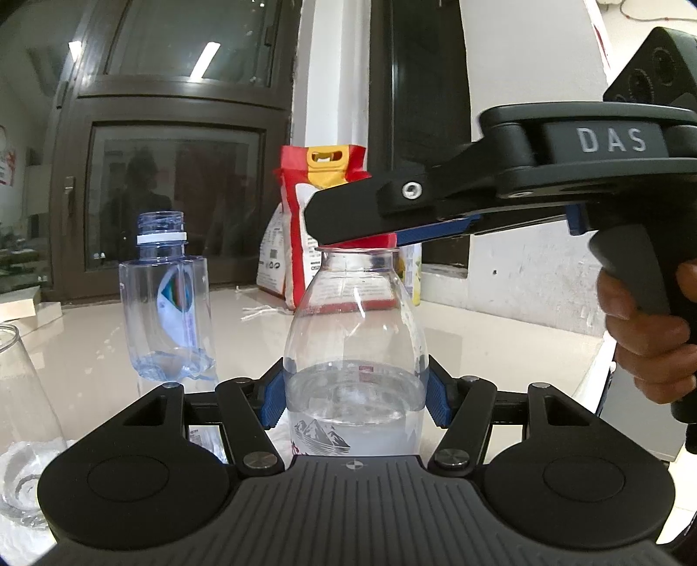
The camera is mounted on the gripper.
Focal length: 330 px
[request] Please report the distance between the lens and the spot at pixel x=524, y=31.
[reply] ~453 mm
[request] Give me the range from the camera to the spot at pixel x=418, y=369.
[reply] ~114 mm
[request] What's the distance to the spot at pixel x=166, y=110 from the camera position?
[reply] ~675 mm
